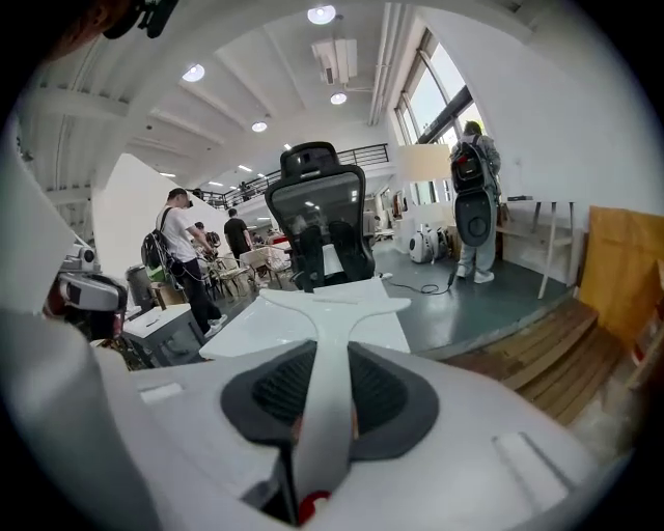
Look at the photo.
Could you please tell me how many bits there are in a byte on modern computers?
There are eight bits in a byte.
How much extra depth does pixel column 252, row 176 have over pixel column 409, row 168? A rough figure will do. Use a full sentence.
Relative to pixel column 409, row 168, pixel column 252, row 176 is further back by 11 feet.
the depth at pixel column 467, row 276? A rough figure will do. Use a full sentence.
The camera's distance to pixel column 467, row 276 comes out to 5 feet.
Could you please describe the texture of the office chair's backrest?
The backrest has a dark, see-through mesh texture.
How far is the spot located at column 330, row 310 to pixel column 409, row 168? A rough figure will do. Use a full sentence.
The direct distance between the spot located at column 330, row 310 and pixel column 409, row 168 works out to 10 feet.
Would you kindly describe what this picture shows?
A fisheye view of a bright, high-ceilinged indoor workspace with a black office chair in the middle, white surfaces in front, a few people standing around, and tall windows on the right.
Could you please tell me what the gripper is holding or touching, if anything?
It doesn't appear to be holding anything, though the view near the gripper is not entirely clear.
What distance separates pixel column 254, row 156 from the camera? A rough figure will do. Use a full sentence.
The estimated depth of pixel column 254, row 156 from the camera is 17 feet.
